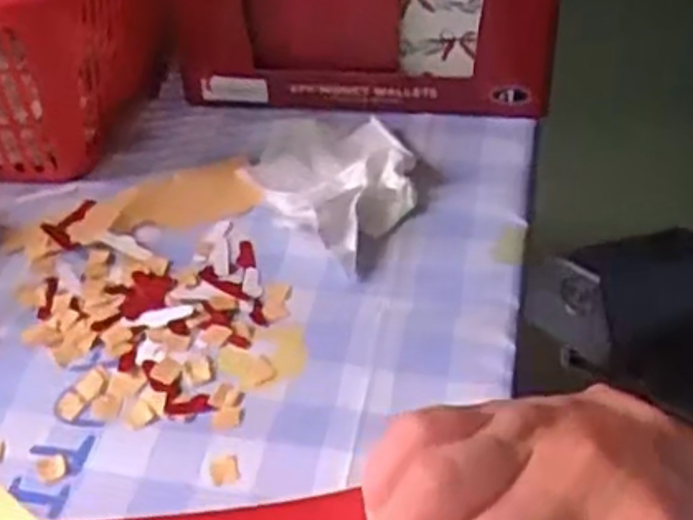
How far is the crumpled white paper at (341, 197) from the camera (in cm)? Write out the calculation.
Opposite edges: (278, 125), (396, 227)
Physical size ~ 7.6 cm
Size in the image = sqrt((396 - 278)**2 + (227 - 125)**2) = 156 px
Focal length ~ 980 px
Depth = focal length * physical size / size in the image = 980 * 7.6 / 156 = 47.7 cm
